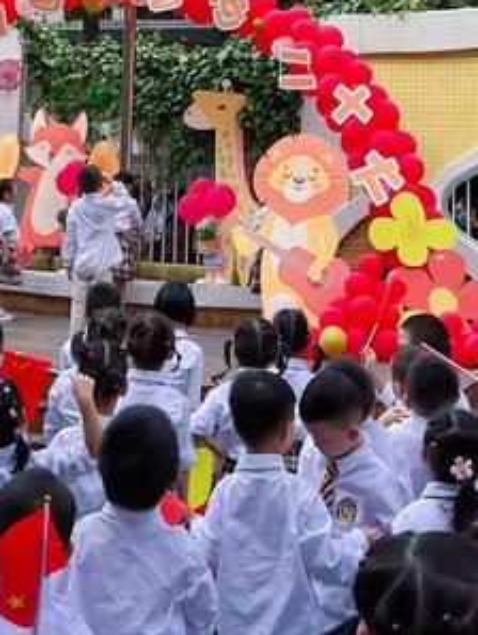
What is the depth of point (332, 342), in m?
6.223
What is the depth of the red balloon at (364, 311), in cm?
678.5
